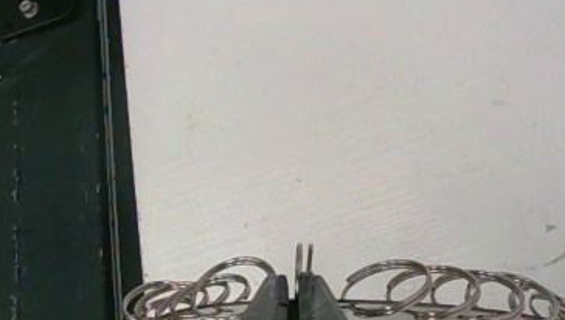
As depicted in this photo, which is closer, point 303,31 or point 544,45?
point 544,45

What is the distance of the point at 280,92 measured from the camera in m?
0.42

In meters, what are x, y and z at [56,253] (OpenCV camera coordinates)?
(-0.144, 0.060, 0.426)

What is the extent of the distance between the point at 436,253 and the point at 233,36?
0.20 m

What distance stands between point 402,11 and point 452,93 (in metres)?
0.07

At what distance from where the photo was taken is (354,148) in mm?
391

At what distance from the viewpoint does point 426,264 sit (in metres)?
0.35

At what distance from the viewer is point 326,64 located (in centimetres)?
41.9

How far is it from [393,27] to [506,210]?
13.6 cm

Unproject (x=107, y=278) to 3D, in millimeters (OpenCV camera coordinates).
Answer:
(-107, 73, 410)

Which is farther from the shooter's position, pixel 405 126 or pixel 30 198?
pixel 30 198

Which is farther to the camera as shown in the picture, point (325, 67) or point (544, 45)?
point (325, 67)

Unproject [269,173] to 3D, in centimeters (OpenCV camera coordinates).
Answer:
(-0.8, 0.8, 40.2)

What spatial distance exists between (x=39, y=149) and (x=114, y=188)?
7.0 cm

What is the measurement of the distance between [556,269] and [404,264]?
76mm

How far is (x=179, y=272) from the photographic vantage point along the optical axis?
0.39 m

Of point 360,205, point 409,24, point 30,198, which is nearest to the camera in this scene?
point 360,205

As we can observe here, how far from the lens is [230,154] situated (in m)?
0.41

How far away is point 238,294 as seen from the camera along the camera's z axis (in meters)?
0.38

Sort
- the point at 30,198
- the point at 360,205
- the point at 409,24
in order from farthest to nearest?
the point at 30,198, the point at 409,24, the point at 360,205

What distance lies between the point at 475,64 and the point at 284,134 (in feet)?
0.39

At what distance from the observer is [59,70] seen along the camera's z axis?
48.7cm

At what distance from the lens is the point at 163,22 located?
0.47m
